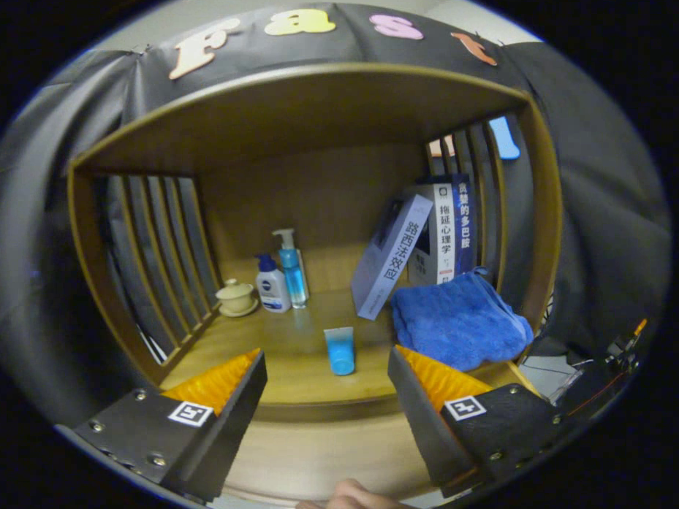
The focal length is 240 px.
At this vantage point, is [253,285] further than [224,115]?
Yes

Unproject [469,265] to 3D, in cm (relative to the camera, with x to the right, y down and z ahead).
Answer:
(21.8, 1.9, 36.0)

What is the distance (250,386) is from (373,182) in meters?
0.490

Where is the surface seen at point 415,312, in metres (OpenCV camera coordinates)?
(0.100, 0.086, 0.293)

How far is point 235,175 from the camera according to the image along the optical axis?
0.472m

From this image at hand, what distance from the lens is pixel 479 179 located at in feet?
0.997

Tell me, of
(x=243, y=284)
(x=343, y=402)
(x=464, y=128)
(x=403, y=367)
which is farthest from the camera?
(x=243, y=284)

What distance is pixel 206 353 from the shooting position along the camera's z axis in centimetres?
32.5

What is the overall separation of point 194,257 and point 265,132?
0.311 metres

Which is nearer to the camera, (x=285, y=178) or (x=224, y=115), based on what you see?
(x=224, y=115)

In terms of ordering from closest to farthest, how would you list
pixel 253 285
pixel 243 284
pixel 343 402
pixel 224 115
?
pixel 224 115 < pixel 343 402 < pixel 243 284 < pixel 253 285

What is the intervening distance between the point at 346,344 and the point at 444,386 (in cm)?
22.4

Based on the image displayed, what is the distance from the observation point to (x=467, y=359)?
213mm

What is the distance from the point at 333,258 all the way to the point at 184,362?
39.1cm

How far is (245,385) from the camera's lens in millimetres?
91

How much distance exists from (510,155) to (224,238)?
0.876 metres

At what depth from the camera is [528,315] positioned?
22.3 centimetres

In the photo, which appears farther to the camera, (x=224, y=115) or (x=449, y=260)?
(x=449, y=260)

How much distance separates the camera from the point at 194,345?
34.7 cm

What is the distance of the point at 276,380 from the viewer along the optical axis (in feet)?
0.878

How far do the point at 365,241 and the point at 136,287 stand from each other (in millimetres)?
636

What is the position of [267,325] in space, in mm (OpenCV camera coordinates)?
(-136, 153, 419)

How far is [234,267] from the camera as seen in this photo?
52.8cm
